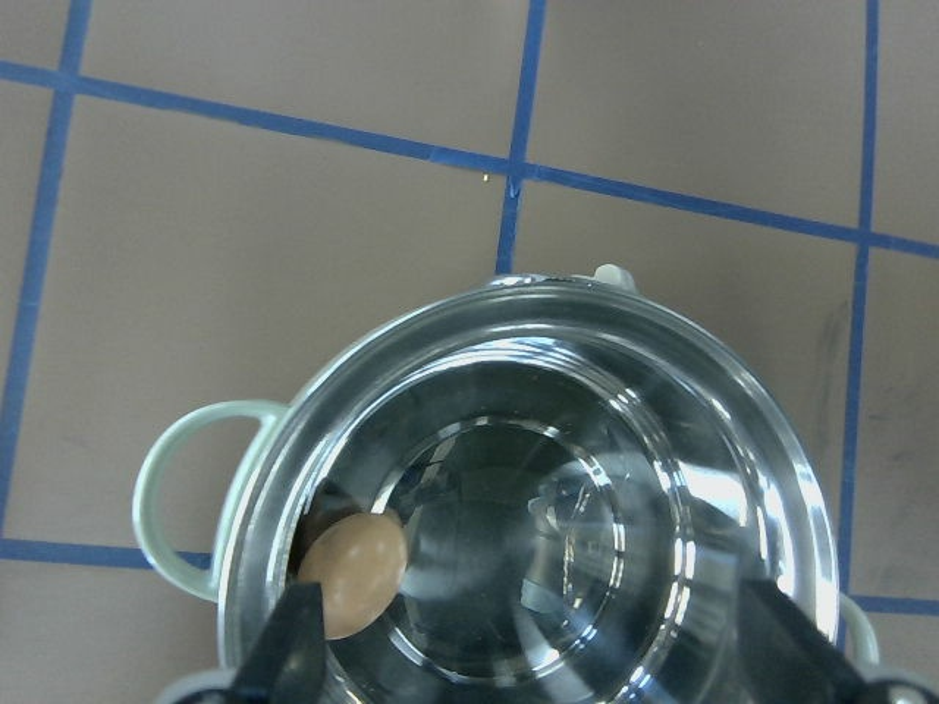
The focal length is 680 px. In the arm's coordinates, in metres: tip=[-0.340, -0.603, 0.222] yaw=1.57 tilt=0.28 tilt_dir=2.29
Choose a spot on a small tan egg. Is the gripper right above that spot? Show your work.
Small tan egg: at (357, 561)
Going straight down, the gripper lands at: (420, 497)
Offset right in the image ≈ -0.033 m
Offset up in the image ≈ -0.021 m
Image right, in the arm's axes = (cos(yaw), sin(yaw)) = (cos(1.57), sin(1.57)) = (0.001, 1.000)
Image up, in the arm's axes = (-sin(yaw), cos(yaw)) = (-1.000, 0.001)
Move = offset right × image right + offset up × image up = -0.033 × (0.001, 1.000) + (-0.021) × (-1.000, 0.001) = (0.021, -0.033) m
New position = tip + move = (-0.340, -0.603) + (0.021, -0.033) = (-0.319, -0.636) m
Length of the move = √(0.021² + (-0.033)²) = 0.039 m
Lined up (within 0.02 m)? 0.039 ≥ 0.02, so no
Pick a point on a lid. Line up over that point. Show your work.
Lid: at (581, 462)
Going straight down, the gripper lands at: (420, 497)
Offset right in the image ≈ 0.084 m
Offset up in the image ≈ 0.015 m
Image right, in the arm's axes = (cos(yaw), sin(yaw)) = (cos(1.57), sin(1.57)) = (0.001, 1.000)
Image up, in the arm's axes = (-sin(yaw), cos(yaw)) = (-1.000, 0.001)
Move = offset right × image right + offset up × image up = 0.084 × (0.001, 1.000) + 0.015 × (-1.000, 0.001) = (-0.015, 0.084) m
New position = tip + move = (-0.340, -0.603) + (-0.015, 0.084) = (-0.355, -0.519) m
Length of the move = √((-0.015)² + 0.084²) = 0.085 m
Lined up already (within 0.02 m)? 0.085 ≥ 0.02, so no
